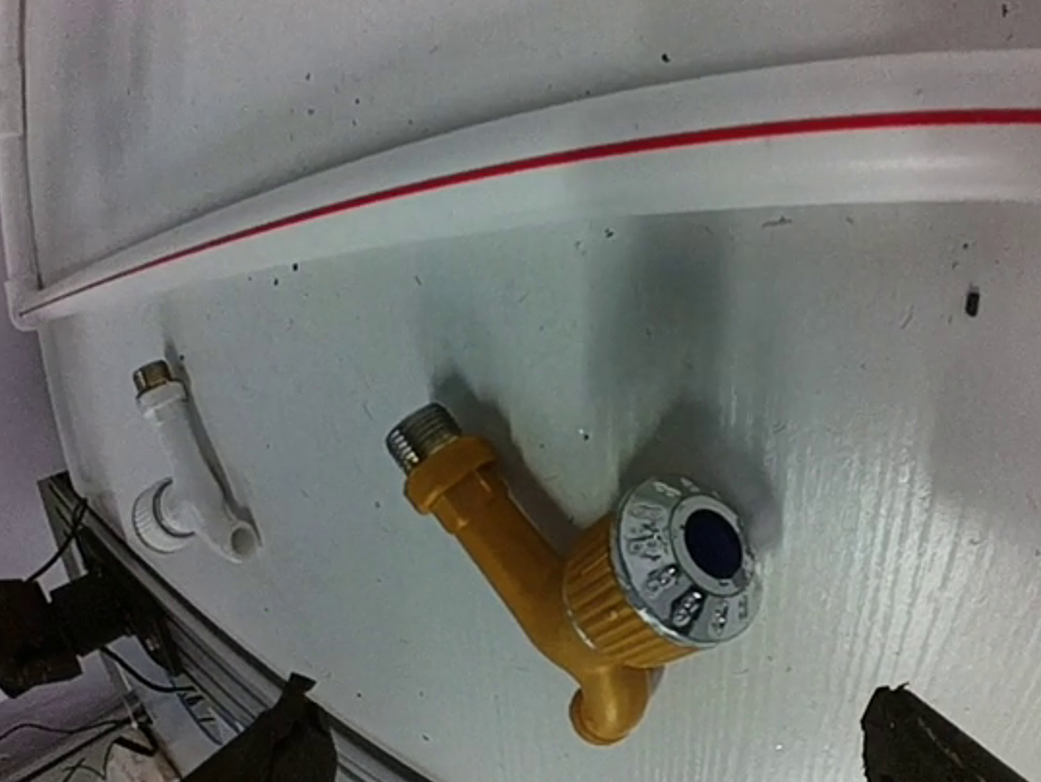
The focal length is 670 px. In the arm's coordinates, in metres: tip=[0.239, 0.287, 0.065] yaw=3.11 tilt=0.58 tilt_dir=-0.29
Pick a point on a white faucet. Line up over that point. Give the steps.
White faucet: at (182, 492)
Spot straight below the gripper: (711, 613)
Offset right in the image: about -0.277 m
Offset up in the image: about -0.055 m, after correcting for the viewing angle (in raw pixels, the point is above the landing spot)
Image right, in the arm's axes = (cos(yaw), sin(yaw)) = (cos(3.11), sin(3.11)) = (-1.000, 0.032)
Image up, in the arm's axes = (-sin(yaw), cos(yaw)) = (-0.032, -1.000)
Move = offset right * image right + offset up * image up = -0.277 * (-1.000, 0.032) + (-0.055) * (-0.032, -1.000) = (0.279, 0.046) m
Target = tip + move = (0.239, 0.287) + (0.279, 0.046) = (0.518, 0.333) m
Length of the move = sqrt(0.279^2 + 0.046^2) = 0.283 m
Lined up to begin with (within 0.02 m)? 0.283 >= 0.02, so no
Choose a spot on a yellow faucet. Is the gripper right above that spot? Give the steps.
Yellow faucet: at (589, 579)
Spot straight below the gripper: (711, 613)
Offset right in the image: about -0.026 m
Offset up in the image: about 0.000 m
Image right, in the arm's axes = (cos(yaw), sin(yaw)) = (cos(3.11), sin(3.11)) = (-1.000, 0.032)
Image up, in the arm's axes = (-sin(yaw), cos(yaw)) = (-0.032, -1.000)
Move = offset right * image right + offset up * image up = -0.026 * (-1.000, 0.032) + 0.000 * (-0.032, -1.000) = (0.026, -0.001) m
Target = tip + move = (0.239, 0.287) + (0.026, -0.001) = (0.265, 0.286) m
Length of the move = sqrt(0.026^2 + (-0.001)^2) = 0.026 m
Lined up (within 0.02 m)? 0.026 >= 0.02, so no
